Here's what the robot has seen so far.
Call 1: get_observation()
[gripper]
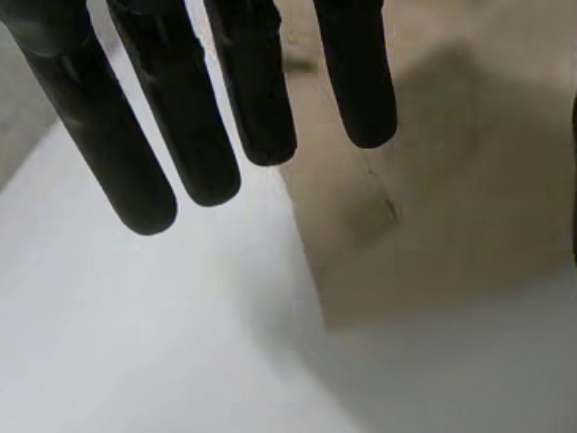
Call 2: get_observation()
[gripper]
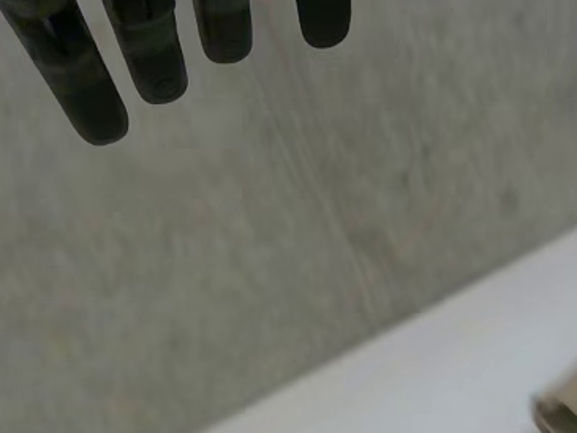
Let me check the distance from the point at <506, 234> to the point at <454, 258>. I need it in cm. 7.4 cm
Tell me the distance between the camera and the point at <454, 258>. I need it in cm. 71.8 cm
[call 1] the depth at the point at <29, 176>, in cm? 54.3 cm
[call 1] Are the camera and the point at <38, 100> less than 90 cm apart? yes
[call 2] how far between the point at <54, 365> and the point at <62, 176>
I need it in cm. 19.0 cm
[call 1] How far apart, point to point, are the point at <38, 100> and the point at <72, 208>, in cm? 15.3 cm
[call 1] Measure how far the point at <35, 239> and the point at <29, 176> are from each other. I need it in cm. 9.8 cm
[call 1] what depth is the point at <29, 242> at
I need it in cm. 47.0 cm
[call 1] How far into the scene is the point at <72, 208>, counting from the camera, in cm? 45.9 cm
